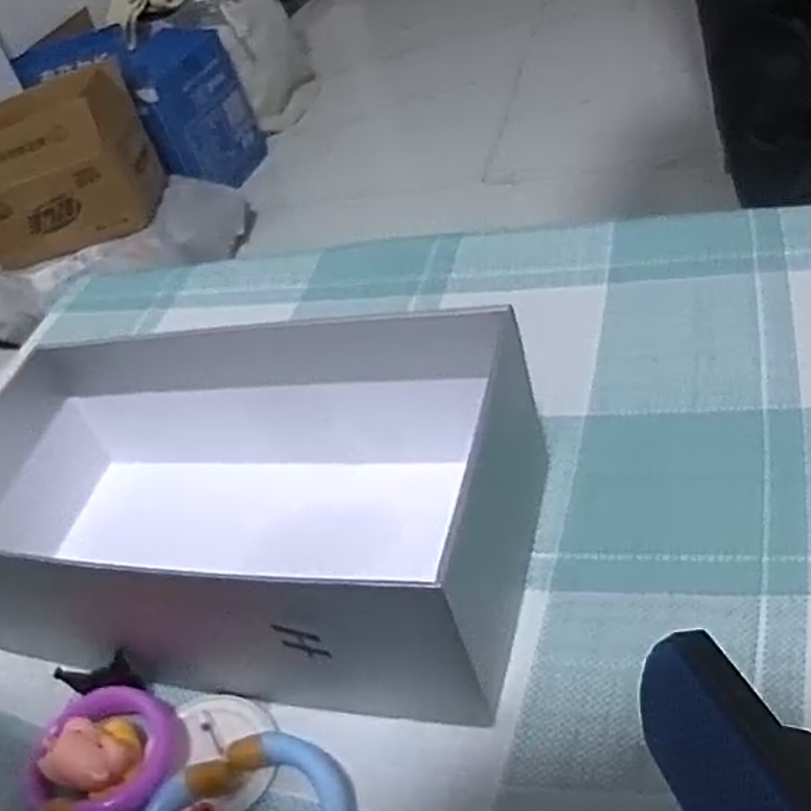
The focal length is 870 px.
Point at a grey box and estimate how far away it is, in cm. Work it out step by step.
Location: (301, 515)
Edge pixels: (201, 689), (240, 326)
Span in pixels = √((240 − 201)² + (689 − 326)²) = 365 px
Physical span ≈ 11.6 cm
Depth = focal length × physical span / span in pixels = 870 × 11.6 / 365 = 27.6 cm
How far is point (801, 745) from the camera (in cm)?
7.3
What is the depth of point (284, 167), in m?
1.555
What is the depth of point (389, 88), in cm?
167.7
